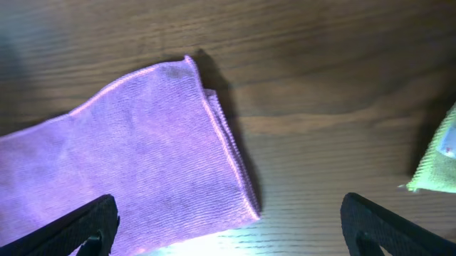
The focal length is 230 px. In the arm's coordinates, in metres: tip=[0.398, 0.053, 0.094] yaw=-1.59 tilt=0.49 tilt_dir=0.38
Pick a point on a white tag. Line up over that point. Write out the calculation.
White tag: pixel (447, 148)
Where the gripper would land: (251, 170)
Gap right in the image ≈ 0.131 m
Gap up in the image ≈ 0.023 m
Image right, in the arm's axes = (cos(yaw), sin(yaw)) = (cos(-1.59), sin(-1.59)) = (-0.019, -1.000)
Image up, in the arm's axes = (-sin(yaw), cos(yaw)) = (1.000, -0.019)
Move = gap right × image right + gap up × image up = 0.131 × (-0.019, -1.000) + 0.023 × (1.000, -0.019) = (0.021, -0.131) m
Target = tip + move = (0.398, 0.053) + (0.021, -0.131) = (0.419, -0.078) m
Length of the move = √(0.021² + (-0.131)²) = 0.133 m
Already lined up (within 0.02 m)? 0.133 ≥ 0.02, so no
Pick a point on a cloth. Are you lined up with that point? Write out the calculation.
Cloth: pixel (140, 148)
Where the gripper would land: (251, 170)
Gap right in the image ≈ -0.105 m
Gap up in the image ≈ 0.018 m
Image right, in the arm's axes = (cos(yaw), sin(yaw)) = (cos(-1.59), sin(-1.59)) = (-0.019, -1.000)
Image up, in the arm's axes = (-sin(yaw), cos(yaw)) = (1.000, -0.019)
Move = gap right × image right + gap up × image up = -0.105 × (-0.019, -1.000) + 0.018 × (1.000, -0.019) = (0.020, 0.105) m
Target = tip + move = (0.398, 0.053) + (0.020, 0.105) = (0.418, 0.158) m
Length of the move = √(0.020² + 0.105²) = 0.107 m
Lined up (within 0.02 m)? 0.107 ≥ 0.02, so no
